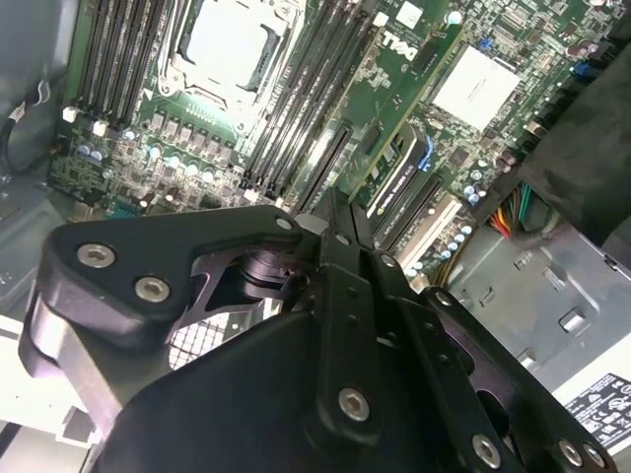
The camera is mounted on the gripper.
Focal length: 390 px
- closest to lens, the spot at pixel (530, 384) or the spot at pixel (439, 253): The spot at pixel (530, 384)
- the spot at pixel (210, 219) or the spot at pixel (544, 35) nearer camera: The spot at pixel (210, 219)
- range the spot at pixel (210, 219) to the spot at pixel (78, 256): 35 millimetres
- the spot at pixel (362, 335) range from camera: 82 millimetres
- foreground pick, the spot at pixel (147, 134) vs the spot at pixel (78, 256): The spot at pixel (78, 256)
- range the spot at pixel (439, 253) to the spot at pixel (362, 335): 274 millimetres
